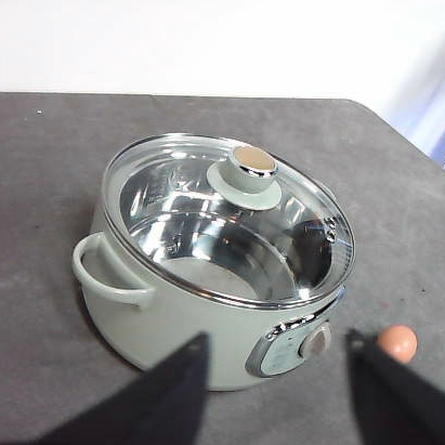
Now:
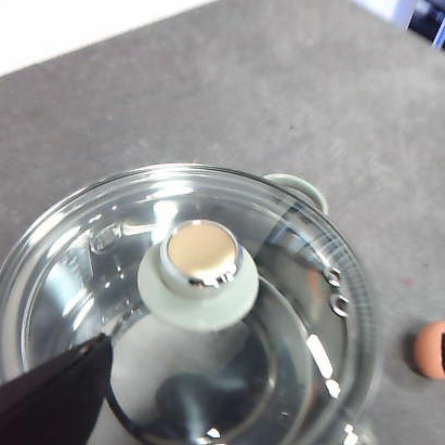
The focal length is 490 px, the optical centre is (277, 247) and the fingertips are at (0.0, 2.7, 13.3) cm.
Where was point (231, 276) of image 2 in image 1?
[266, 176]
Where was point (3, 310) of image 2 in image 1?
[117, 169]
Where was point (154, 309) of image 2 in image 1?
[214, 187]
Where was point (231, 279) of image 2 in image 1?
[265, 179]
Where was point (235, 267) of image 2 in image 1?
[270, 175]
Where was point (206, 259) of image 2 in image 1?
[255, 165]
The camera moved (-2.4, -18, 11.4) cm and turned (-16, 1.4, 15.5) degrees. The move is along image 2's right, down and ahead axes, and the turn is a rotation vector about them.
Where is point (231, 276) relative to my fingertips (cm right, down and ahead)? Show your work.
Match in image 1: (266, 176)
Lens distortion: small
Corrected for the turn = (266, 176) rotated by (16, -1.4, -15.5) degrees = (213, 36)
Shift in y = 36 - 276 = -240 px
Pixels from centre = 36 - 247 = -211 px
Depth = (focal length × move down - pixels from centre × move ahead) / shift = (490 × (-18) - (-211) × 11.4) / (-240) = (-8820 - (-2405.4)) / (-240) = -6414.6 / (-240) = 26.7 cm
Right of the camera = (x - centre x) × depth / focal length = (231 - 277) × 26.7 / 490 = -2.5 cm
Down from the camera = (y - centre y) × depth / focal length = (276 - 247) × 26.7 / 490 = 1.6 cm
Offset = (right, down, depth) - fingertips = (-2.5, 1.6, 26.7) - (0.0, 2.7, 13.3) = (-2.5, -1.1, 13.4) cm
Would closing now pinch that exact spot? no
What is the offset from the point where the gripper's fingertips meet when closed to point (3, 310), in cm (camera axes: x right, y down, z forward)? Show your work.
Match in image 1: (117, 169)
Lens distortion: small
Corrected for the turn = (117, 169) rotated by (16, -1.4, -15.5) degrees = (55, 72)
Shift in y = 72 - 310 = -238 px
Pixels from centre = 72 - 247 = -175 px
Depth = (focal length × move down - pixels from centre × move ahead) / shift = (490 × (-18) - (-175) × 11.4) / (-238) = (-8820 - (-1995)) / (-238) = -6825 / (-238) = 28.7 cm
Right of the camera ≈ -15.9 cm
Down from the camera ≈ 3.6 cm
Offset = (right, down, depth) - fingertips = (-15.9, 3.6, 28.7) - (0.0, 2.7, 13.3) = (-15.9, 0.9, 15.4) cm
Would closing now pinch that exact spot? no
